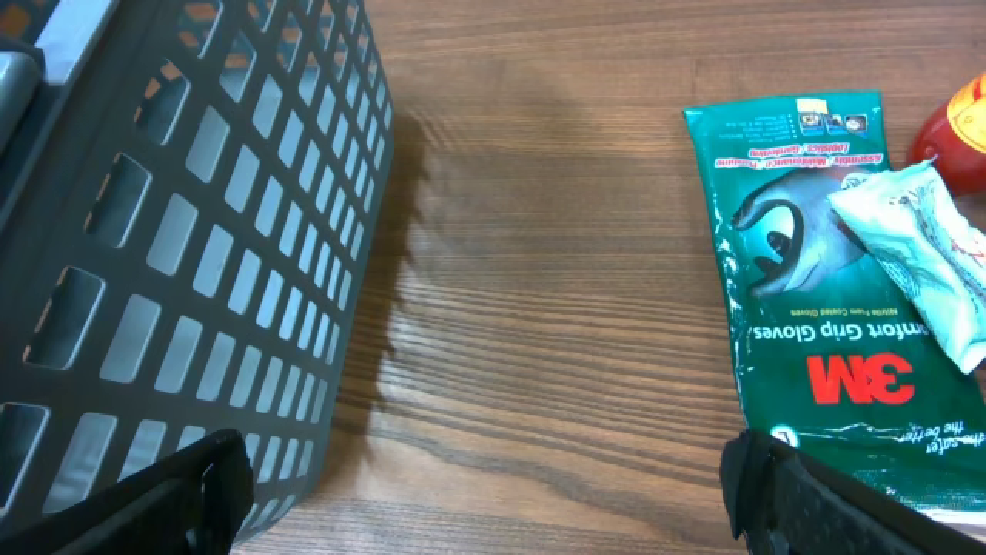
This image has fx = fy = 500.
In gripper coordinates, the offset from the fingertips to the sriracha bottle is 0.297 metres right, 0.012 metres up and 0.260 metres forward.
